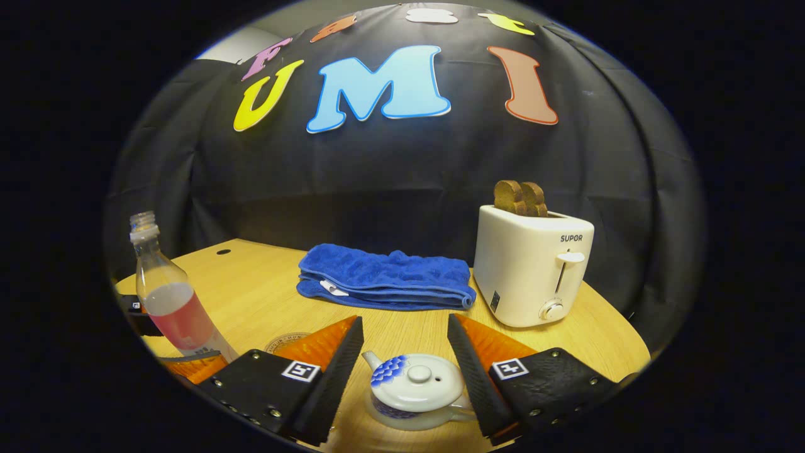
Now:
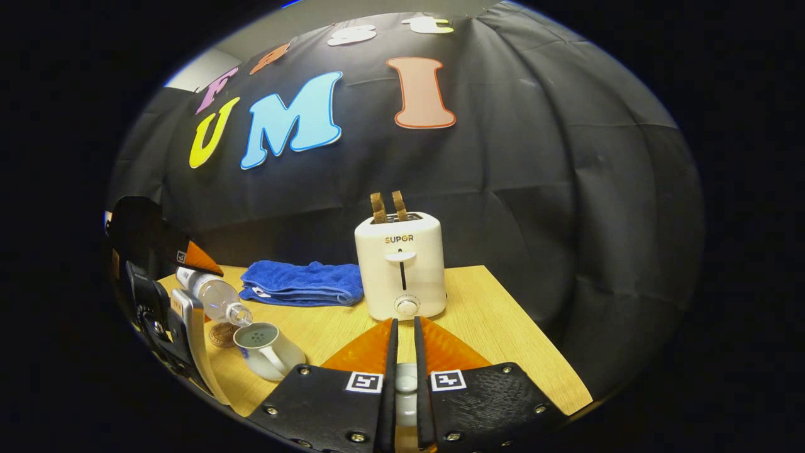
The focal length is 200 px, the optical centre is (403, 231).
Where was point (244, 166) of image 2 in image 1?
[311, 129]
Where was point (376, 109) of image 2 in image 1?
[484, 91]
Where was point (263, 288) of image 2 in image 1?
[337, 283]
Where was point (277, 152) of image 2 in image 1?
[361, 116]
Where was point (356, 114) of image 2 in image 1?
[464, 92]
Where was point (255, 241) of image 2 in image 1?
[315, 220]
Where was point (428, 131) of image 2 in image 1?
[534, 125]
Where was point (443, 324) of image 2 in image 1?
[567, 328]
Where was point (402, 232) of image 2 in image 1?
[571, 230]
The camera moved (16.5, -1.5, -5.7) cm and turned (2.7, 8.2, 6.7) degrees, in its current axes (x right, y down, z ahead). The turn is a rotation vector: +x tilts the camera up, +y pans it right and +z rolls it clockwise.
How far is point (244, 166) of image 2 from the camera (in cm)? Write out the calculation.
Same point in image 1: (311, 129)
Lens distortion: too large to triangulate
Estimated depth ≈ 44.1 cm
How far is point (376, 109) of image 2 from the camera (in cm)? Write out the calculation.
Same point in image 1: (484, 91)
Lens distortion: too large to triangulate
Estimated depth ≈ 42.3 cm
